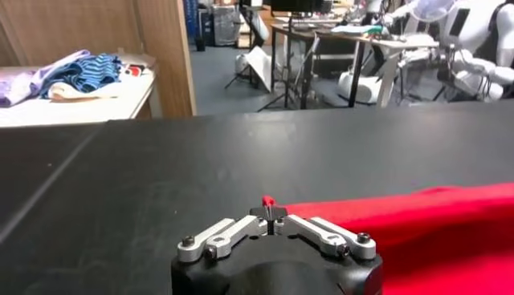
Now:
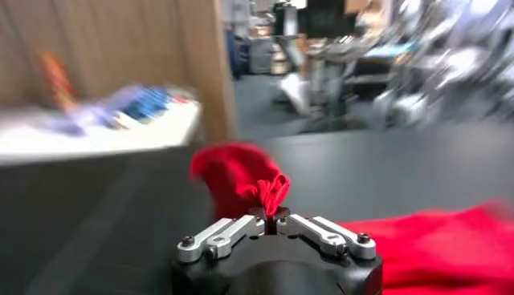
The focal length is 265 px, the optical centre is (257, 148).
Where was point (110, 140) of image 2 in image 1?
[49, 115]
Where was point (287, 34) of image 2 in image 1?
[252, 4]
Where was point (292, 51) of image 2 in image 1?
[258, 23]
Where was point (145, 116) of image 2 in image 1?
[92, 88]
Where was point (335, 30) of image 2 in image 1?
[303, 4]
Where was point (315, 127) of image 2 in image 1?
[277, 104]
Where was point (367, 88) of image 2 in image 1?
[329, 66]
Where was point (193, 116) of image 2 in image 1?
[148, 89]
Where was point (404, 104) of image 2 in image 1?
[364, 83]
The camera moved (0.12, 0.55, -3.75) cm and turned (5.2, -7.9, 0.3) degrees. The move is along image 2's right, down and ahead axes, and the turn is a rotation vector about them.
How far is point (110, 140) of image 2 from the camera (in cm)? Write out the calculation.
Same point in image 1: (49, 115)
Lens distortion: small
Without the rotation = (49, 115) rotated by (-5.2, 7.9, -0.3) degrees = (104, 142)
Shift in x = 104 - 110 = -6 px, too small to triangulate
Estimated depth ≈ 69.7 cm
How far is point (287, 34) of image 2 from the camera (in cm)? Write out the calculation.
Same point in image 1: (252, 4)
Lens distortion: small
Without the rotation = (252, 4) rotated by (-5.2, 7.9, -0.3) degrees = (287, 33)
Shift in y = 33 - 34 = -1 px, too small to triangulate
Estimated depth ≈ 278.0 cm
